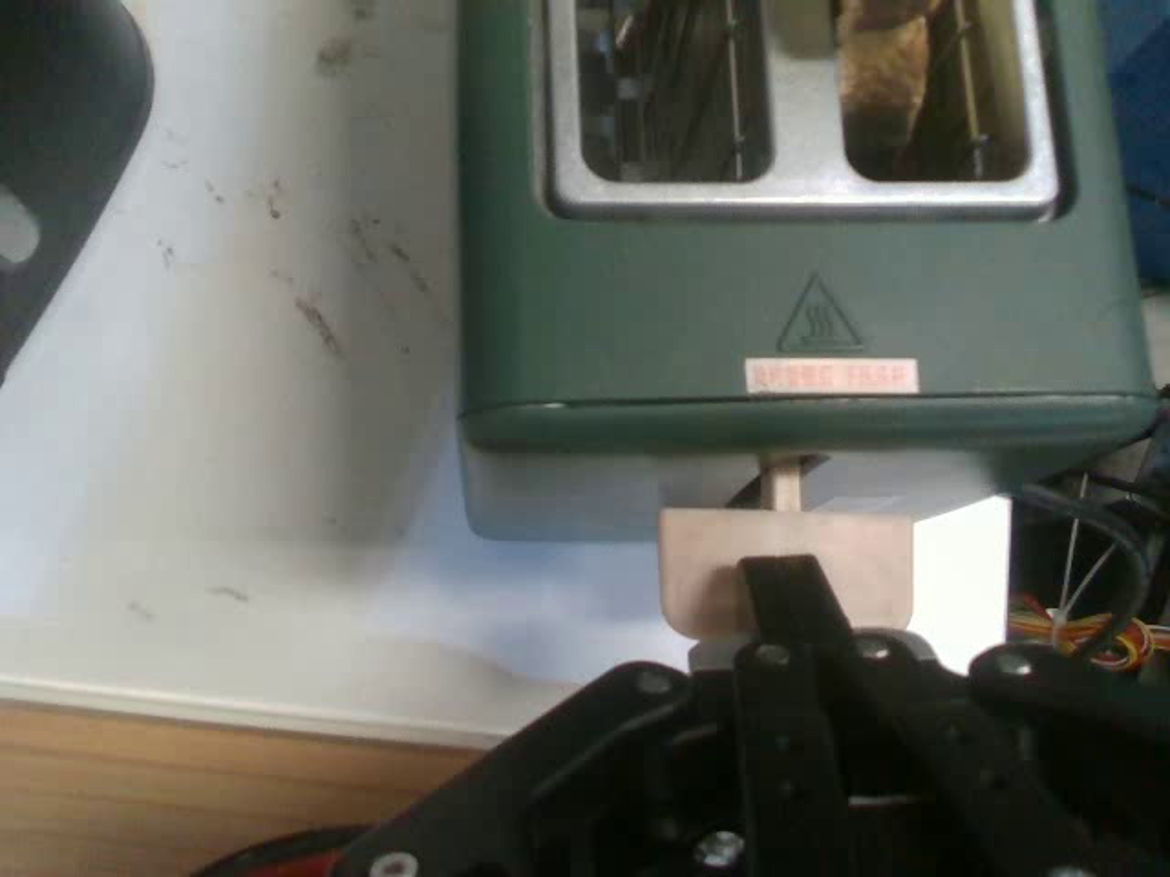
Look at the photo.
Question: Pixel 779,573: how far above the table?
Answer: 16.9 cm

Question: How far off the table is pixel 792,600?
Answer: 18.0 cm

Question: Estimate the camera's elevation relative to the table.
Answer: 33.8 cm

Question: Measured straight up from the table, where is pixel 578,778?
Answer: 21.4 cm

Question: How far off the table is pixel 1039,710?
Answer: 20.8 cm

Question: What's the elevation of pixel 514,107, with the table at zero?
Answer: 15.8 cm

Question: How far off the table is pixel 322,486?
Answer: 0.0 cm

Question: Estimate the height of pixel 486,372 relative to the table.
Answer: 15.5 cm

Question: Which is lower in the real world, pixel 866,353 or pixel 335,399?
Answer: Pixel 335,399

